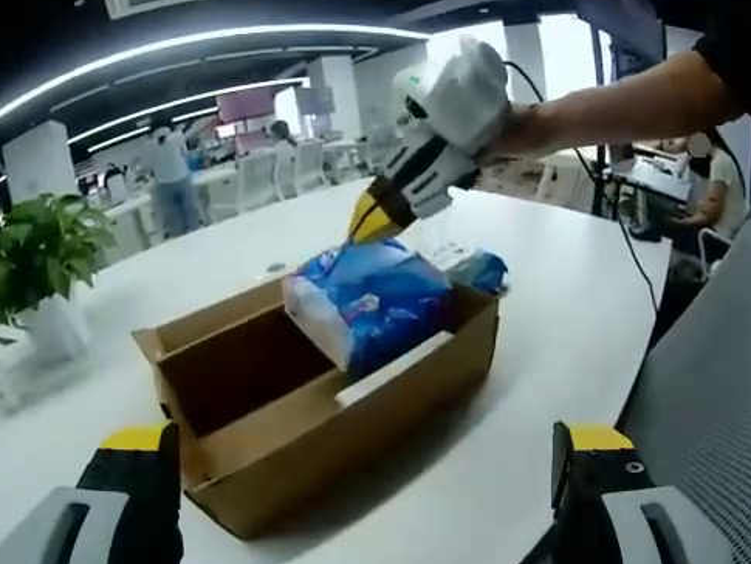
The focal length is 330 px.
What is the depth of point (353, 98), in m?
6.37
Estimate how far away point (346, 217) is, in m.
0.86
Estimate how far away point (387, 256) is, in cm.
29.1
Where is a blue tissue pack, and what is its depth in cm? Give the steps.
Pixel: (369, 299)
Edges: (309, 336), (427, 262)
Size in the image = sqrt((427 - 309)**2 + (336 - 262)**2) = 139 px
Real size ~ 12.4 cm
Distance = focal length * real size / size in the image = 330 * 12.4 / 139 = 29.4 cm
